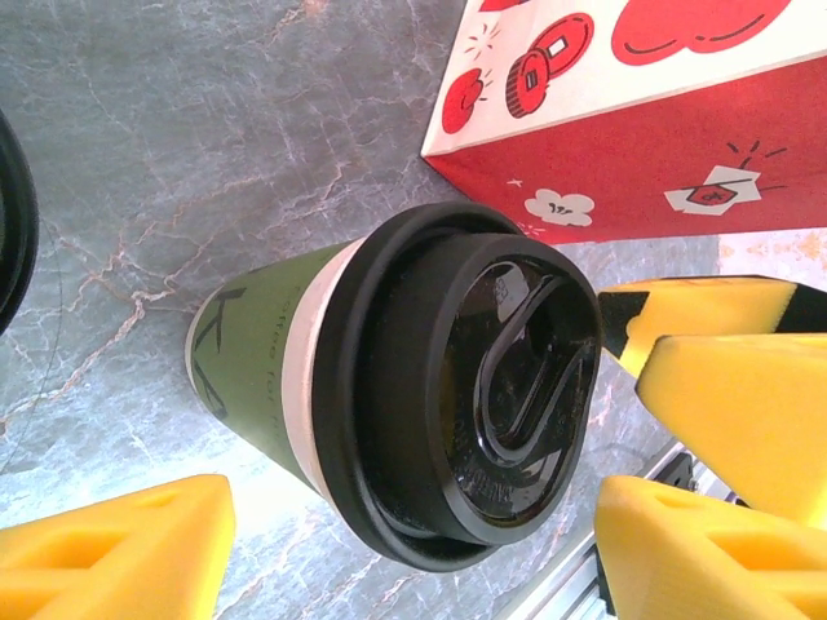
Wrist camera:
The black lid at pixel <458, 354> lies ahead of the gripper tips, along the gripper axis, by 0.027 metres.
